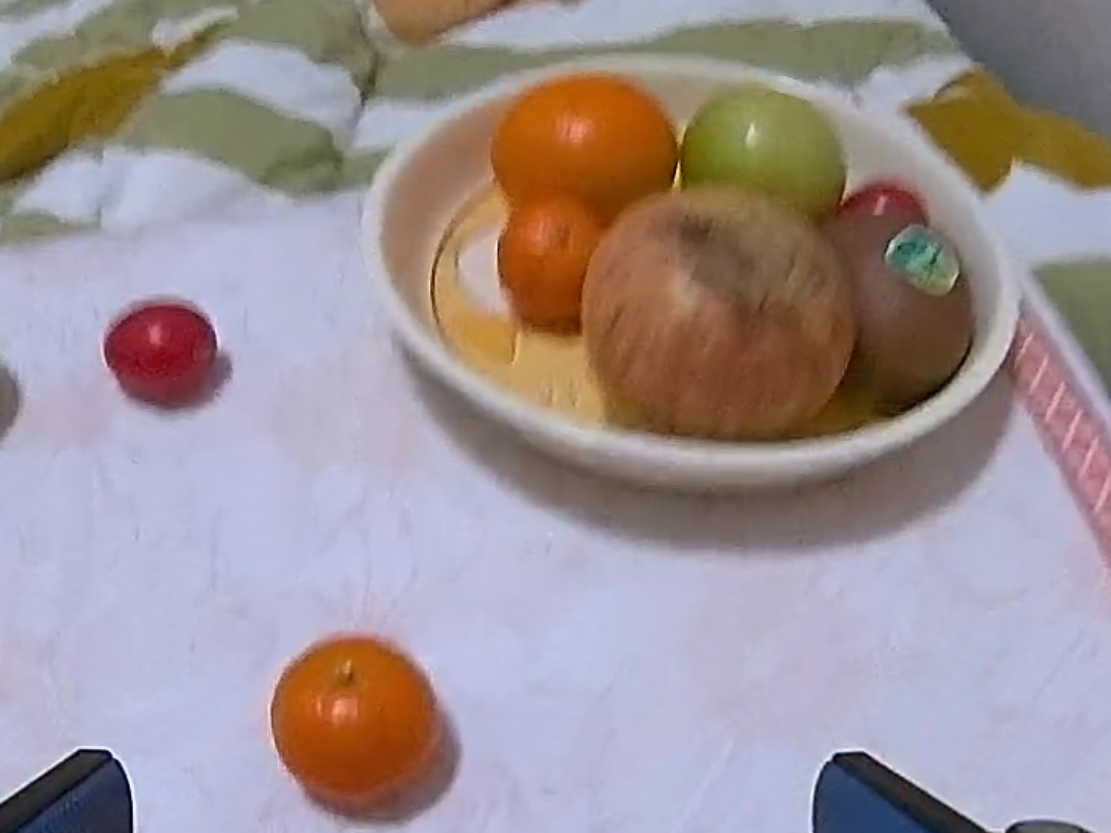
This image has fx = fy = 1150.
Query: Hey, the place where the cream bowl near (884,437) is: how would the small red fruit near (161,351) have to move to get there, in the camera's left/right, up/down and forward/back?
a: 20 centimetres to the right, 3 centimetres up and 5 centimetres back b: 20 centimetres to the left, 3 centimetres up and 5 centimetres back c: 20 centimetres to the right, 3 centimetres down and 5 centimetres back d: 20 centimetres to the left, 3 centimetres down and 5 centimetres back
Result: c
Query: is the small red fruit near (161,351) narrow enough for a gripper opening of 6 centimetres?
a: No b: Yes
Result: b
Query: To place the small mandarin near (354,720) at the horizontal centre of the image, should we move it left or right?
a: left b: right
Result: b
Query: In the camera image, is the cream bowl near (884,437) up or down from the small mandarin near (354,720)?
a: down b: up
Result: b
